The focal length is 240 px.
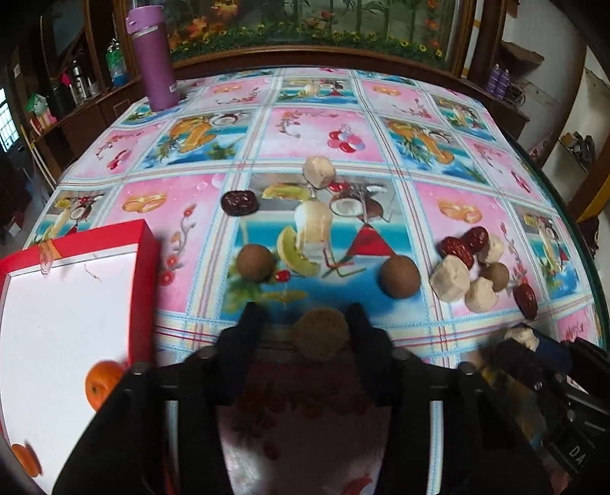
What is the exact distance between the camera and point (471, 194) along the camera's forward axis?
0.19 m

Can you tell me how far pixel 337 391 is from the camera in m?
0.10

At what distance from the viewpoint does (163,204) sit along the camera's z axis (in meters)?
0.17

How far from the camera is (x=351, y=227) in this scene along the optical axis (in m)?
0.16

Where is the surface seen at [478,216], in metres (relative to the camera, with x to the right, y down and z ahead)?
(0.167, -0.033, 0.174)

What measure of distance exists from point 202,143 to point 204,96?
0.618 ft

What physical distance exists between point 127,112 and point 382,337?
52.0 cm

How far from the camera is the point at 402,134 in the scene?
24.7cm

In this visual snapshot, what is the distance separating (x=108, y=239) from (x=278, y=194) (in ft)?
0.45

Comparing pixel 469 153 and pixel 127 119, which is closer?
pixel 469 153

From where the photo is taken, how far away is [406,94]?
0.33 meters

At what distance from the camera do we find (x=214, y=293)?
0.434 feet

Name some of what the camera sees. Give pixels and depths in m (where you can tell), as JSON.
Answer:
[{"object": "dark dried fruit", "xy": [239, 202], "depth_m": 0.155}, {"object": "red box", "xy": [77, 304]}, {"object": "purple bottle", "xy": [154, 57]}, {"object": "brown round fruit", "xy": [320, 334], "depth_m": 0.096}, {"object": "lone white chunk", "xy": [319, 171], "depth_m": 0.169}]

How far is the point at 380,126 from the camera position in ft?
0.83

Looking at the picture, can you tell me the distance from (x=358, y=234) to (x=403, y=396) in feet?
0.38

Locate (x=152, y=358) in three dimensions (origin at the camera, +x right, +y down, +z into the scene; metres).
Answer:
(-0.085, 0.061, 0.104)

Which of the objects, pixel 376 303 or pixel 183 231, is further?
pixel 183 231

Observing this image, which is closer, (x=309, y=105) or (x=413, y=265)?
(x=413, y=265)
